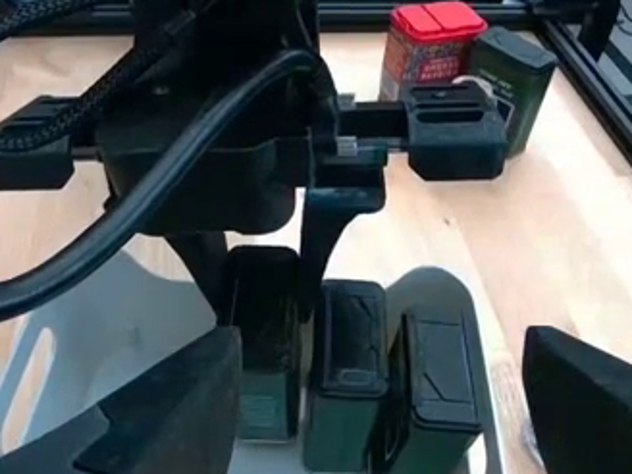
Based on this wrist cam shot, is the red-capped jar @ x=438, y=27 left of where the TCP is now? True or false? false
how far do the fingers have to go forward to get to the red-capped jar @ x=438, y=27 38.8 cm along the approach axis.
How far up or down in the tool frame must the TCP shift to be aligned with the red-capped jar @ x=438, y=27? Move 4.3 cm up.
